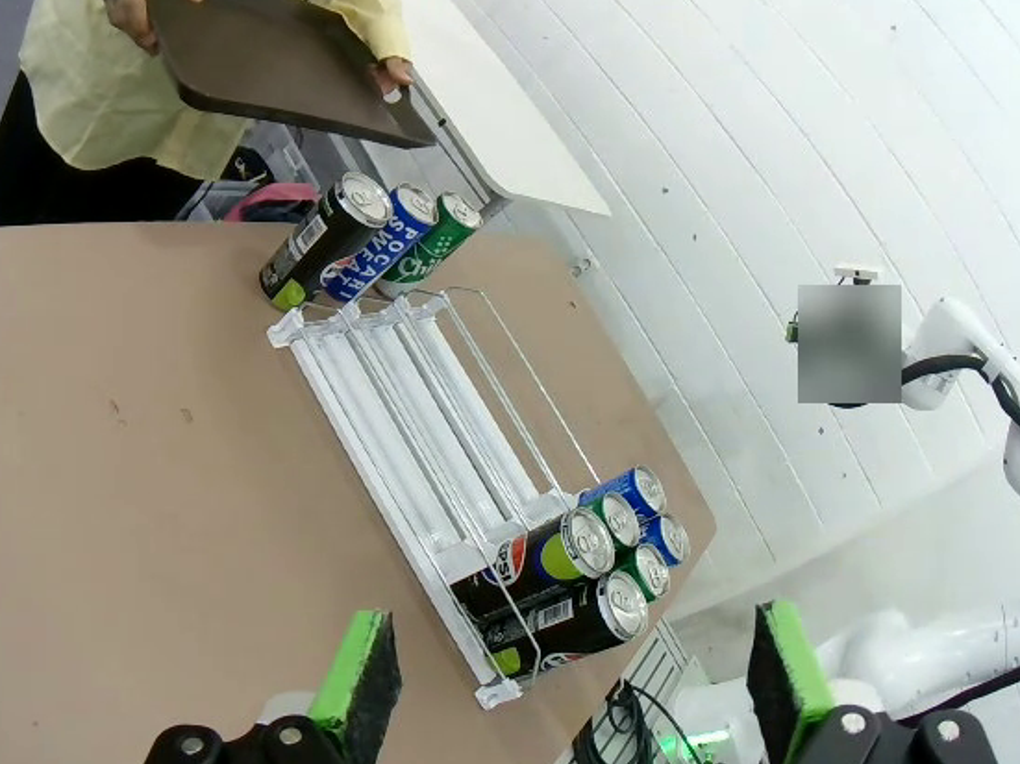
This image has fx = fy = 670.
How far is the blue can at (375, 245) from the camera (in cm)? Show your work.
Actual size: about 13.2 cm
Opposite edges: (327, 294), (427, 194)
Apparent size = sqrt((427 - 327)^2 + (294 - 194)^2) = 141 px
Distance = focal length * actual size / apparent size = 670 * 13.2 / 141 = 62.7 cm
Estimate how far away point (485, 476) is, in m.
0.681
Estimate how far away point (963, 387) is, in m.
1.510
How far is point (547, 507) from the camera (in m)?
0.719
